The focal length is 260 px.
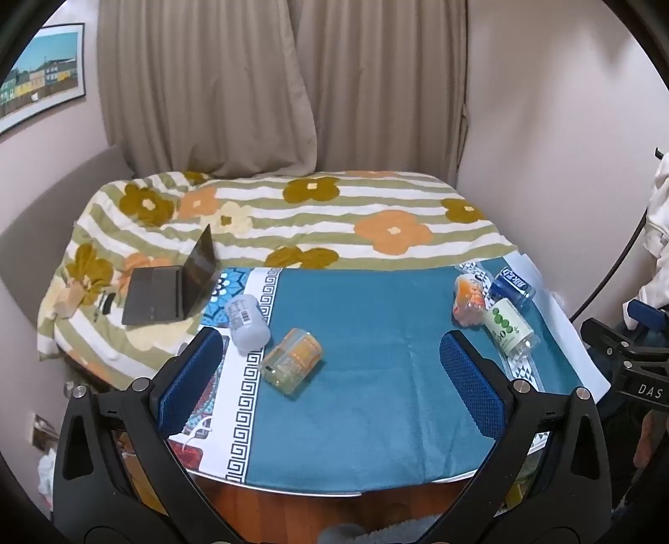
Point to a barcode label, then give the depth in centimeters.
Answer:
[247,319], 35.5 centimeters

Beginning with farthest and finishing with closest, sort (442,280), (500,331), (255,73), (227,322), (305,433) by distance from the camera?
(255,73) → (442,280) → (227,322) → (500,331) → (305,433)

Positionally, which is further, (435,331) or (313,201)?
(313,201)

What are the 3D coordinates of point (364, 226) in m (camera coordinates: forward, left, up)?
(0.973, -0.121, 0.116)

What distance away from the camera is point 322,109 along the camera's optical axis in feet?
4.210

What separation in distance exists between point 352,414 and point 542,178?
109.6 centimetres

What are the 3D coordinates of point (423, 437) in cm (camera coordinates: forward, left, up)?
(26.4, -12.0, -23.9)

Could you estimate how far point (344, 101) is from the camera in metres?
1.245

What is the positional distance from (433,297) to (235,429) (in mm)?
407

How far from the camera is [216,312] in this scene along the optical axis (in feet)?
1.415

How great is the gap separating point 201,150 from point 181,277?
93.3cm

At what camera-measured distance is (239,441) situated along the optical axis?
0.853ft

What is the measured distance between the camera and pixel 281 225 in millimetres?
996

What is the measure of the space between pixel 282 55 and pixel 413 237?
105.0cm

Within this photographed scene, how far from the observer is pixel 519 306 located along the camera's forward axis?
38.5cm

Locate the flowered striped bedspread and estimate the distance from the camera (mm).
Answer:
(314, 218), 1017 mm

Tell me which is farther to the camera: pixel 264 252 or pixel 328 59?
pixel 328 59

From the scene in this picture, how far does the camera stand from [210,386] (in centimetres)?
32.2

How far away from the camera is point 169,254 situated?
2.841ft
